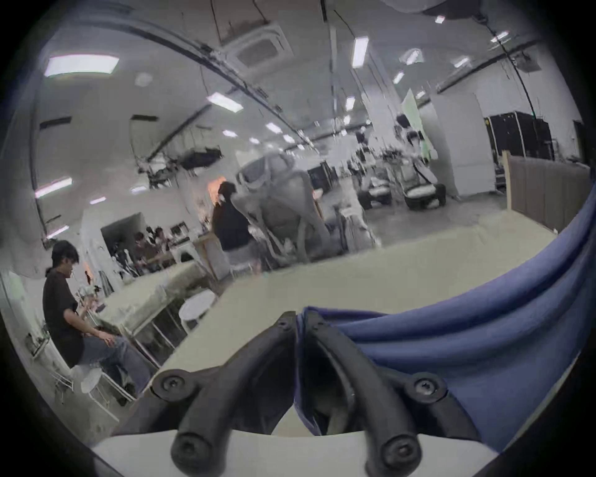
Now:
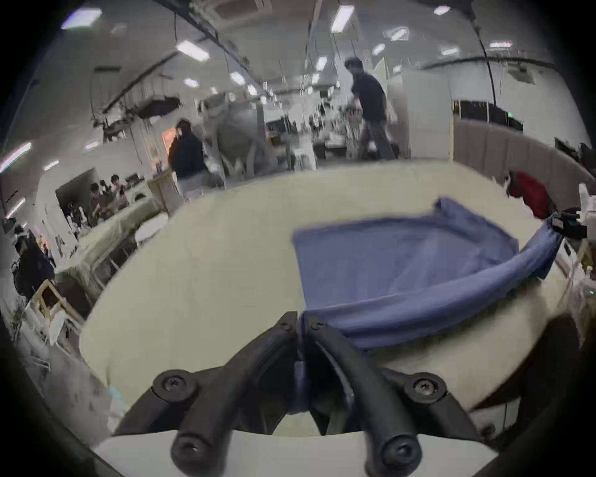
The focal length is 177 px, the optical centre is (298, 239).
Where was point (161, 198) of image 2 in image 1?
[207, 260]
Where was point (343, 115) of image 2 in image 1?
[384, 159]
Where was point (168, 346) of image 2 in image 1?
out of view
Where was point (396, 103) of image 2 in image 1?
[433, 138]
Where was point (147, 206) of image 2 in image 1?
[192, 271]
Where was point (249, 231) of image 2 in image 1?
hidden
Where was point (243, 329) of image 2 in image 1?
out of view
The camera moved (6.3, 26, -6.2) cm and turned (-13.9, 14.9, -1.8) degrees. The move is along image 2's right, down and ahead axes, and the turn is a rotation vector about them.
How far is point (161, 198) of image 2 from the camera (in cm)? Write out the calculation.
Same point in image 1: (207, 260)
Lens distortion: too large to triangulate
Depth by eye ≈ 186.5 cm
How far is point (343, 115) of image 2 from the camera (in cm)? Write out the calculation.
Same point in image 1: (384, 159)
Lens distortion: too large to triangulate
Depth by eye ≈ 291.7 cm
